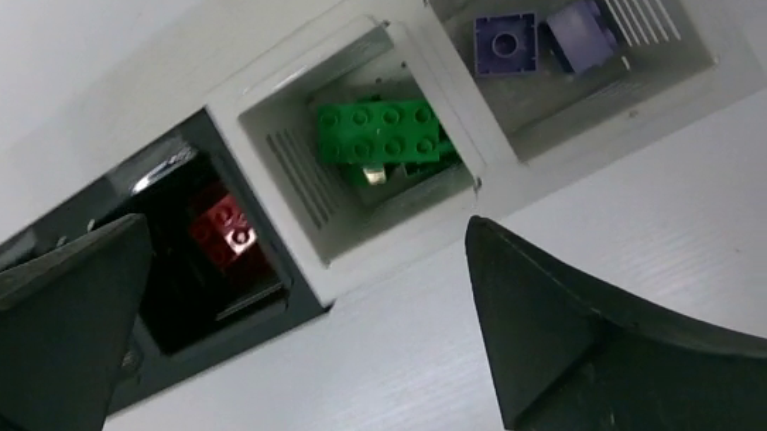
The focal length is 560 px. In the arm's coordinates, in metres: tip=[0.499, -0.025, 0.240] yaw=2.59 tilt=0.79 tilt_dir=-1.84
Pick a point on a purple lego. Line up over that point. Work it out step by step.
Purple lego: at (504, 38)
Going straight down, the gripper lands at: (396, 162)
Gap right in the image ≈ 0.053 m
Gap up in the image ≈ 0.064 m
Image right, in the arm's axes = (cos(yaw), sin(yaw)) = (cos(2.59), sin(2.59)) = (-0.852, 0.524)
Image up, in the arm's axes = (-sin(yaw), cos(yaw)) = (-0.524, -0.852)
Move = gap right × image right + gap up × image up = 0.053 × (-0.852, 0.524) + 0.064 × (-0.524, -0.852) = (-0.079, -0.027) m
New position = tip + move = (0.499, -0.025) + (-0.079, -0.027) = (0.420, -0.052) m
Distance to move = √((-0.079)² + (-0.027)²) = 0.083 m
Lined up to begin with (within 0.02 m)? 0.083 ≥ 0.02, so no
